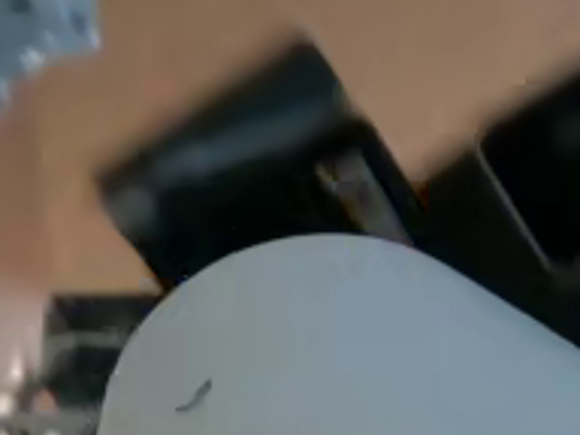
[request] Can you tell how far the spot at (566, 300) is from the camera?
[reply] 24 cm, roughly.
[request] Where along the depth axis is the spot at (533, 67), counting from the camera?
[reply] It's roughly 89 cm from the lens.
[request] dist the spot at (566, 300) to the spot at (61, 46)?
[reply] About 51 cm apart.
